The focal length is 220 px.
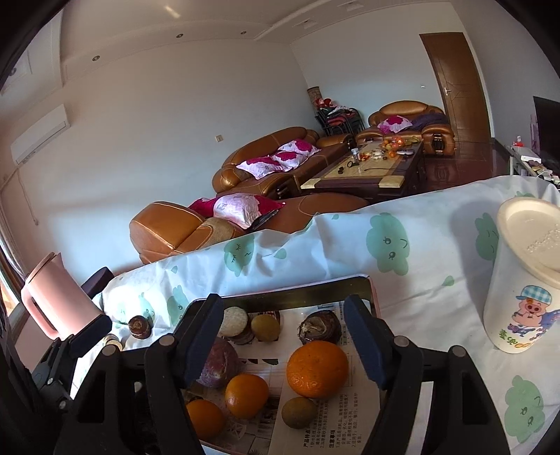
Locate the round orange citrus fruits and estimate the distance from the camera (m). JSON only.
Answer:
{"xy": [317, 368], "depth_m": 0.128}

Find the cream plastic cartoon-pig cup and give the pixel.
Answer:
[518,280]

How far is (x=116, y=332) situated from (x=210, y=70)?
3.33m

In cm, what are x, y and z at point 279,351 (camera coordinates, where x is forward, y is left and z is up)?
(18.8, 0.3, -10.6)

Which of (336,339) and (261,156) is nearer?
(336,339)

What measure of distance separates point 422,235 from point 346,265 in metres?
0.08

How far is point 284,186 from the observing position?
212.0 centimetres

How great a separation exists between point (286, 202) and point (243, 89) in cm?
240.4

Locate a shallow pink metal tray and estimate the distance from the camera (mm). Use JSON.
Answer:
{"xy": [372, 298], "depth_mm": 151}

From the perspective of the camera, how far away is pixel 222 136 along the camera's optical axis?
2.58 m

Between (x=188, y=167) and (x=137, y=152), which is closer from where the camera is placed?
(x=137, y=152)

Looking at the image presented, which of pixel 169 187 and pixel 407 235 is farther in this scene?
pixel 169 187

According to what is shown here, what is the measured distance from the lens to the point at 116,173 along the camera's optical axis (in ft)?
5.54

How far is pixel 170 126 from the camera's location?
6.714 ft

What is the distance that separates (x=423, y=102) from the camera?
2.56m

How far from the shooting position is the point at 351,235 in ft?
0.70

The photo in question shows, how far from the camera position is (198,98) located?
222.4 centimetres

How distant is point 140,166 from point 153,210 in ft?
3.81

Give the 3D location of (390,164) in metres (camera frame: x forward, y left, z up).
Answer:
(1.385, -0.800, 0.569)

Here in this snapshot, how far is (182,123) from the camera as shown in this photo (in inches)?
84.28
